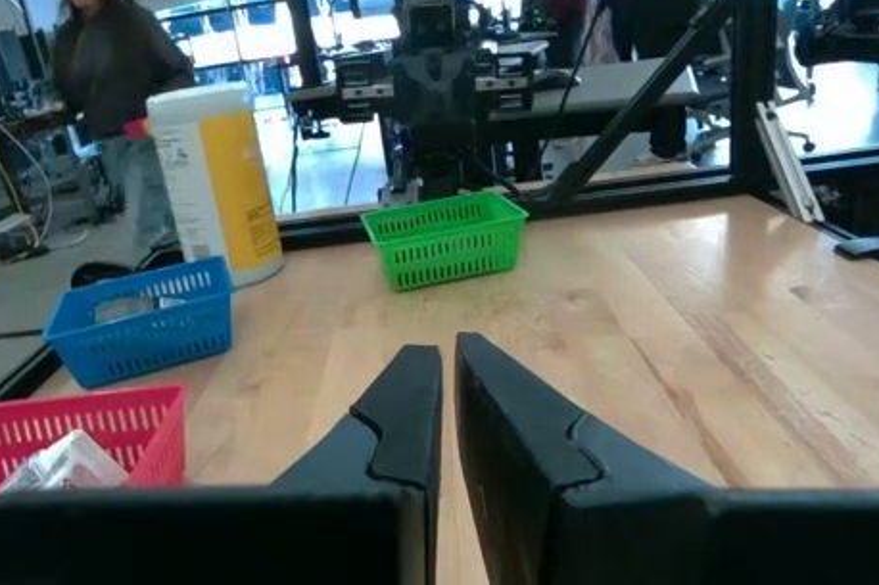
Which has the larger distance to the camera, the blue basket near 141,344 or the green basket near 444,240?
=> the green basket
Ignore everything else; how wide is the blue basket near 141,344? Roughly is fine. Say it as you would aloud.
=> one hundred thirty-nine millimetres
